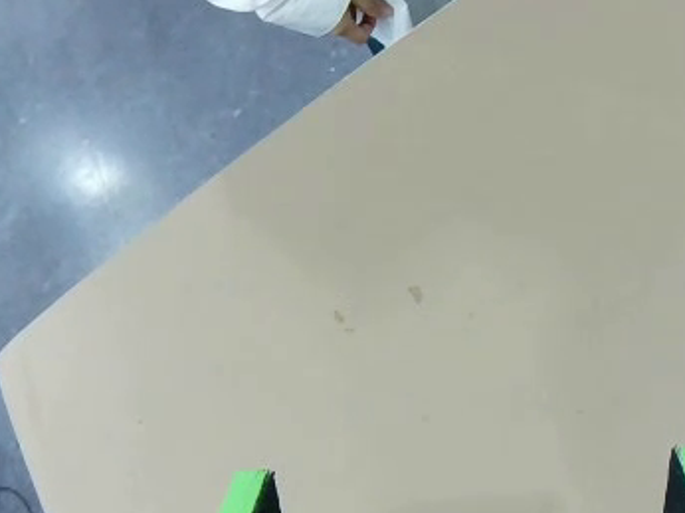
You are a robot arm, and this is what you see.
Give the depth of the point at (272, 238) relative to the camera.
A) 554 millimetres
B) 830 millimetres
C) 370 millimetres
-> A
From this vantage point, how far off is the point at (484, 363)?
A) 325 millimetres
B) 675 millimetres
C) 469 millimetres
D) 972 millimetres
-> C
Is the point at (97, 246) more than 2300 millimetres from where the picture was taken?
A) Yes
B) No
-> B
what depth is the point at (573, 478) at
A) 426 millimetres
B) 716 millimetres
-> A
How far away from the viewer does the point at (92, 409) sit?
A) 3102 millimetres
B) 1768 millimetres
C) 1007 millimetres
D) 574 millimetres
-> D
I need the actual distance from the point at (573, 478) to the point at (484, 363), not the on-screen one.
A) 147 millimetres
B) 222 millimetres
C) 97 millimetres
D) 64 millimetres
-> C
